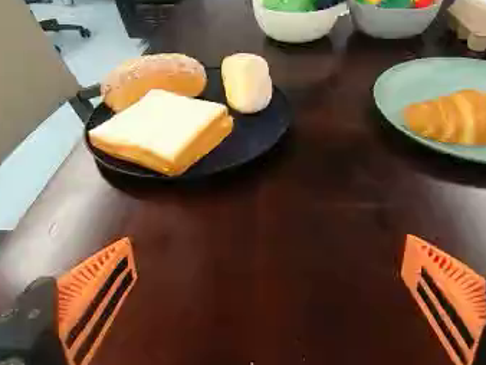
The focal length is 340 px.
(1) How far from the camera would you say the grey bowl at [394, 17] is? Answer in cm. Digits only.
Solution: 58.3
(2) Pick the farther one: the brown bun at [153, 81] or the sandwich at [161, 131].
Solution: brown bun
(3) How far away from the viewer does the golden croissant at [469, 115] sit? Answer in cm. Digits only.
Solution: 37.8
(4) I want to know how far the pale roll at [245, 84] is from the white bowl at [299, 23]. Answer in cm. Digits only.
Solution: 23.7
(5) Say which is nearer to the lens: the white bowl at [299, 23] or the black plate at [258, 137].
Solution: black plate
